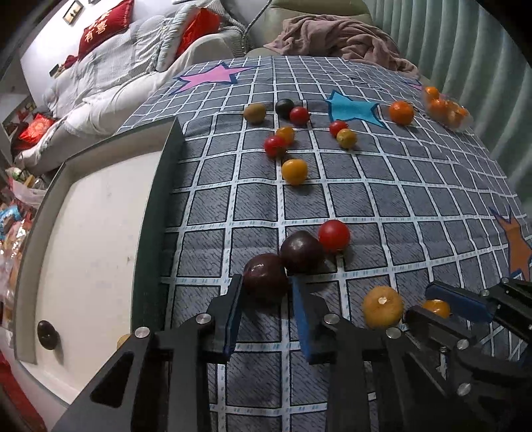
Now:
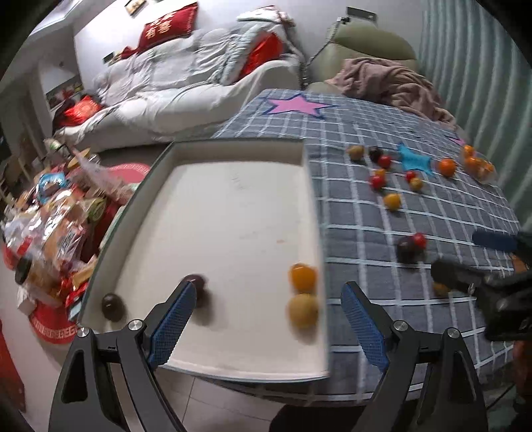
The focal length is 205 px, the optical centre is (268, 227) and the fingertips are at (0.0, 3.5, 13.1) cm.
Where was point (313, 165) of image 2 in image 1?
[197, 144]
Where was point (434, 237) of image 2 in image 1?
[374, 219]
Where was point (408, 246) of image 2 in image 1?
[305, 247]
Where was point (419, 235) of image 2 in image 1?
[334, 224]
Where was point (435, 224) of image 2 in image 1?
[377, 196]
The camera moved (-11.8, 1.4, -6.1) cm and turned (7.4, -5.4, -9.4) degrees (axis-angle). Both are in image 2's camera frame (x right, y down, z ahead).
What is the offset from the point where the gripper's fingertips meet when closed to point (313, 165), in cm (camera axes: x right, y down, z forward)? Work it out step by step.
Same point in image 1: (197, 144)
Lens distortion: too large to triangulate
Estimated depth ≈ 29.2 cm
Right of the camera ≈ 6.8 cm
Down from the camera ≈ -9.2 cm
Offset = (right, down, depth) − fingertips = (6.8, -9.2, 29.2) − (0.0, 3.5, 13.1) = (6.8, -12.7, 16.1) cm
Between the fingers? no
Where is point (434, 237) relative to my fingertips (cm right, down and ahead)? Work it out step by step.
Same point in image 1: (374, 219)
Lens distortion: too large to triangulate
Estimated depth ≈ 20.1 cm
Right of the camera ≈ 21.5 cm
Down from the camera ≈ 1.4 cm
Offset = (right, down, depth) − fingertips = (21.5, 1.4, 20.1) − (0.0, 3.5, 13.1) = (21.5, -2.1, 7.0) cm
Between the fingers? no
